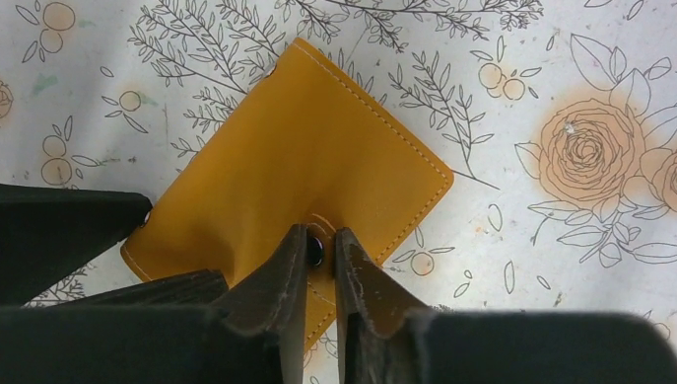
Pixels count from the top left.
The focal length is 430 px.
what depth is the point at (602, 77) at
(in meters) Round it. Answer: 0.16 meters.
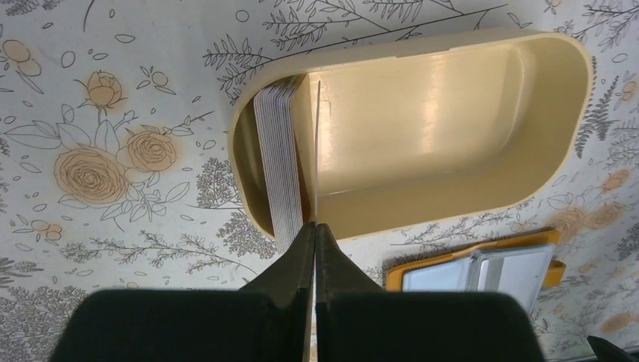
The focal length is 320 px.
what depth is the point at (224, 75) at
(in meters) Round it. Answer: 0.18 meters.
